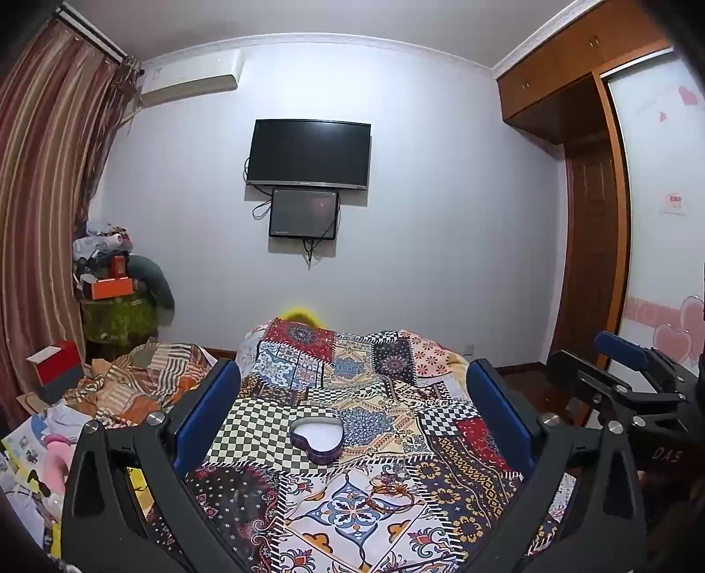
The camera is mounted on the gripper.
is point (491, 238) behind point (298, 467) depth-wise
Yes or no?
Yes.
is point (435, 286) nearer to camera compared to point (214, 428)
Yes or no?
No.
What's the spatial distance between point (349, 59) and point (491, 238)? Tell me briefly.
Somewhere around 1.66 m.
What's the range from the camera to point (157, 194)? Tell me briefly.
Depth: 1.44 m.
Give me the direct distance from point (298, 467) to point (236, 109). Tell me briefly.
Roughly 1.95 m.
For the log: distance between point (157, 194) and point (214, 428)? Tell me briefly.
Roughly 2.00 m in a straight line.
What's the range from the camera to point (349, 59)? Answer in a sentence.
The depth is 1.44 m.
